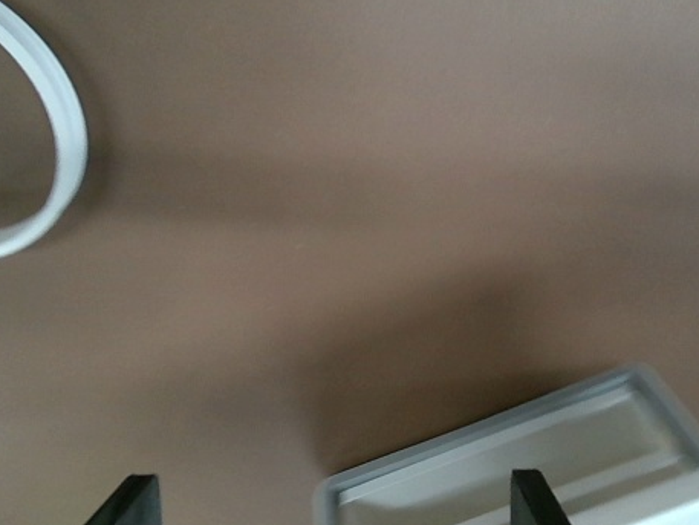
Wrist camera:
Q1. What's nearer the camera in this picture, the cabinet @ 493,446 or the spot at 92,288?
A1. spot at 92,288

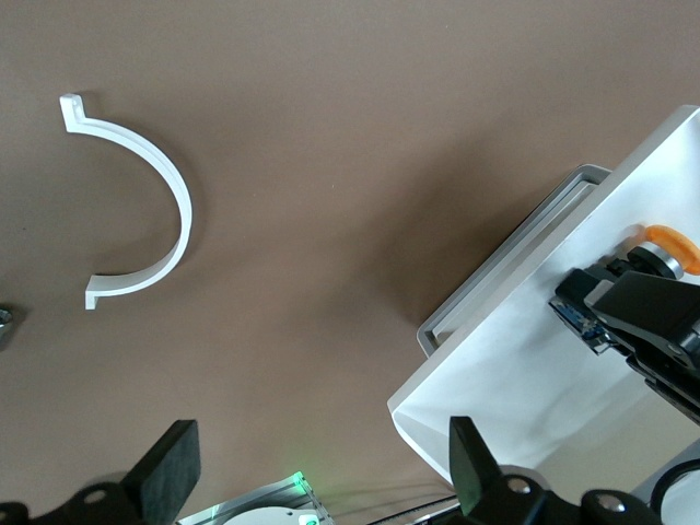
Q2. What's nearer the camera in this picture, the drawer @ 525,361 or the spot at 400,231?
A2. drawer @ 525,361

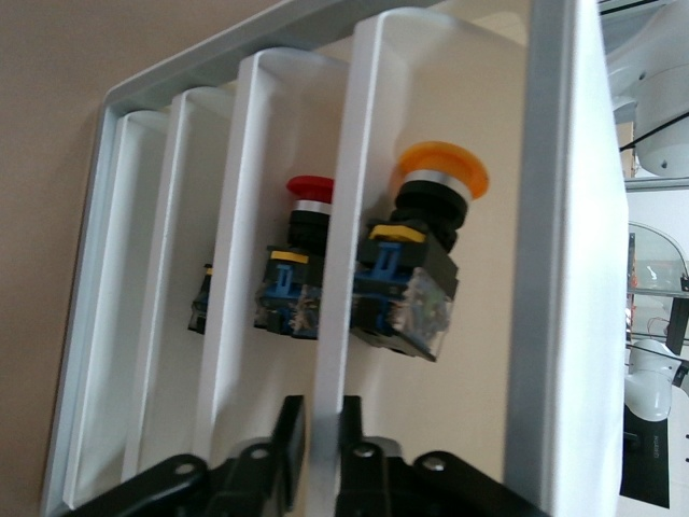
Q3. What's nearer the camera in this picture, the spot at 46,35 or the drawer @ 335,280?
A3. drawer @ 335,280

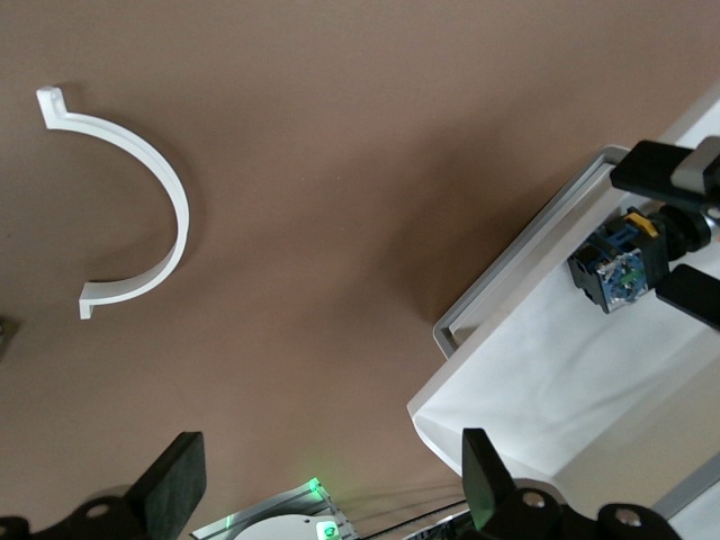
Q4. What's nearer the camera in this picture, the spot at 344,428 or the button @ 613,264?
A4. button @ 613,264

